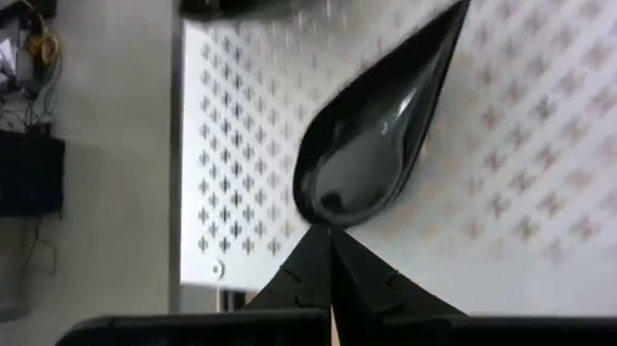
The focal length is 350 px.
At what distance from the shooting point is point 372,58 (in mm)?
155

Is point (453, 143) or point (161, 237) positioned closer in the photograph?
point (453, 143)

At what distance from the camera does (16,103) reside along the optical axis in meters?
2.41

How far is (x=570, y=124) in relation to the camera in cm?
11.7

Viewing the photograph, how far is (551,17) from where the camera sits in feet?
0.40

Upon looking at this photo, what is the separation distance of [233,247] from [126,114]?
1.96m

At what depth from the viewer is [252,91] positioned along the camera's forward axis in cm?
18.7

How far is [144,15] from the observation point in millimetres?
1864

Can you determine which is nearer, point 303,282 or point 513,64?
point 303,282

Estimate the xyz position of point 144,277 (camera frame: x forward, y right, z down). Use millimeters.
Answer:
(1658, -793, 506)

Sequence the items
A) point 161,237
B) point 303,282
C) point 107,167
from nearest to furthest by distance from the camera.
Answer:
point 303,282, point 161,237, point 107,167

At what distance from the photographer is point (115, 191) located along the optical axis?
183.8cm

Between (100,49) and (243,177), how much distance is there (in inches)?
91.88

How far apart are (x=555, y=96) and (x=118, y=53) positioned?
7.416 ft

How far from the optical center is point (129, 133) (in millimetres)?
1825

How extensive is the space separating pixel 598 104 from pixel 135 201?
190.1 centimetres

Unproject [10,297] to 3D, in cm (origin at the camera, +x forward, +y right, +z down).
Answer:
(231.7, -205.0, 85.9)

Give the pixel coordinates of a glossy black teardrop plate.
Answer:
(380, 135)
